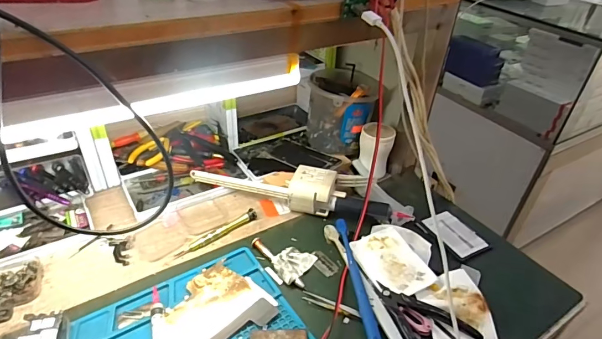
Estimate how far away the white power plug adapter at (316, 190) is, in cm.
59.4
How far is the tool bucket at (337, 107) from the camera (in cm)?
71.2
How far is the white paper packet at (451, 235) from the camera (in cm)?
56.8
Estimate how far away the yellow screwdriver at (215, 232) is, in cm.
54.4
